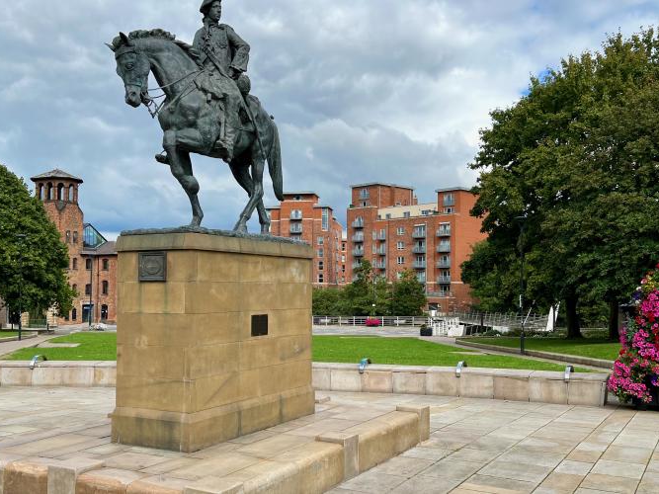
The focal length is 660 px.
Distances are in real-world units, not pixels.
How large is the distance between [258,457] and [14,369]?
42.5ft

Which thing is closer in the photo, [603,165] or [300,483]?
[300,483]

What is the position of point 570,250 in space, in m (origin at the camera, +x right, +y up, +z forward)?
(11.66, -0.17, 32.83)

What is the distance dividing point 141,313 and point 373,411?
4.30 metres

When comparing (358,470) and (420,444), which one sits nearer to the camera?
(358,470)

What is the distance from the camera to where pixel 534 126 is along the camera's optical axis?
1596 inches

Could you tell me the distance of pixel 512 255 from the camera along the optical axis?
140 feet

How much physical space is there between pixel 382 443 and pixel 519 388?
747 cm

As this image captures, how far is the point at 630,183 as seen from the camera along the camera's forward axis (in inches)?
1271

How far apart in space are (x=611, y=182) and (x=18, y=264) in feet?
143

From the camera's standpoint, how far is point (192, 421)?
7756 millimetres

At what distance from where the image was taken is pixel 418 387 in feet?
54.9

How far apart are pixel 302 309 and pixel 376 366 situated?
7421 mm

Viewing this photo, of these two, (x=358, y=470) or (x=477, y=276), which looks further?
(x=477, y=276)

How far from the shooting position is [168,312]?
26.1ft

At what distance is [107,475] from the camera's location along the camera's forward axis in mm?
6548

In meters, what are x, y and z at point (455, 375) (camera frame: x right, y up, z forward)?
(3.07, -3.15, 16.36)

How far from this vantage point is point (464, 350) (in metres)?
31.3

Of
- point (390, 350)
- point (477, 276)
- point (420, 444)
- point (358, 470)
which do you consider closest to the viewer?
point (358, 470)

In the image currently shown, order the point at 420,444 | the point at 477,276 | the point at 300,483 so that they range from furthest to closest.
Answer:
1. the point at 477,276
2. the point at 420,444
3. the point at 300,483

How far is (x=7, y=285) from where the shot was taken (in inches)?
2070

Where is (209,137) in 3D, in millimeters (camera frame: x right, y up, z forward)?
(-1682, 1534, 9225)

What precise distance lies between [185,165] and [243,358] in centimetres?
284
